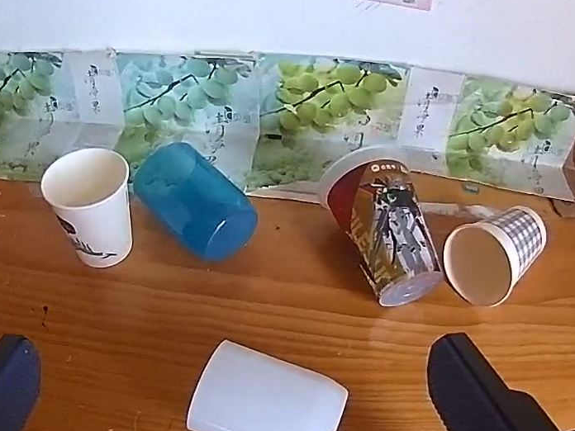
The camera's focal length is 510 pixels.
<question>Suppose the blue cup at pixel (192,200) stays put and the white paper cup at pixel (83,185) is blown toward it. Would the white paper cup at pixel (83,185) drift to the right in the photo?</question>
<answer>yes</answer>
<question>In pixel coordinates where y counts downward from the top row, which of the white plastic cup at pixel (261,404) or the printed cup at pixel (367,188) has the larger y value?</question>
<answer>the white plastic cup</answer>
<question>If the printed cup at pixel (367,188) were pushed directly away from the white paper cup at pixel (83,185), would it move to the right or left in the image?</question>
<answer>right</answer>
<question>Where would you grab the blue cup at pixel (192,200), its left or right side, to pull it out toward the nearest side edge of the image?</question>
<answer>left</answer>
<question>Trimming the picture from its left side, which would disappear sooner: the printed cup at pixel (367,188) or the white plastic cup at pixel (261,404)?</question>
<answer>the white plastic cup</answer>
